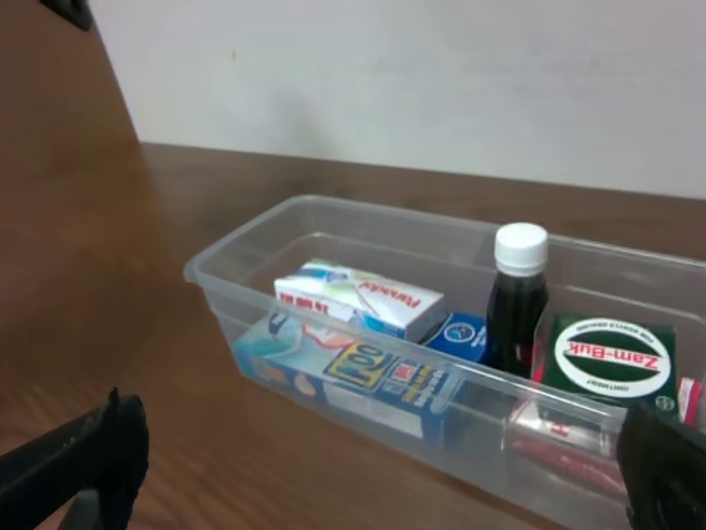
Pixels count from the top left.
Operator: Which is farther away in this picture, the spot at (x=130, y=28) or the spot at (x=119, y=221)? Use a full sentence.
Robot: Of the spot at (x=130, y=28) and the spot at (x=119, y=221), the more remote from the camera is the spot at (x=130, y=28).
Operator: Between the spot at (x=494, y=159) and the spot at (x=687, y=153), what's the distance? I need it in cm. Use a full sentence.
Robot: A straight line from the spot at (x=494, y=159) to the spot at (x=687, y=153) would be 21.7 centimetres long.
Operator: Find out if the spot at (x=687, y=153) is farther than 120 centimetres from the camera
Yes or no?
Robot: No
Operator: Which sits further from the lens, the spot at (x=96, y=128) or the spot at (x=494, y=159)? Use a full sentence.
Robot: Given the spot at (x=494, y=159) and the spot at (x=96, y=128), the farther one from the lens is the spot at (x=96, y=128).
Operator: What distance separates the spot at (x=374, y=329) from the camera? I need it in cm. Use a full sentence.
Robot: Measured from the camera, the spot at (x=374, y=329) is 32.0 centimetres away.
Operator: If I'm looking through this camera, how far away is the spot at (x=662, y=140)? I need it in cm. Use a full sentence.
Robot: The distance from the camera to the spot at (x=662, y=140) is 49.7 centimetres.
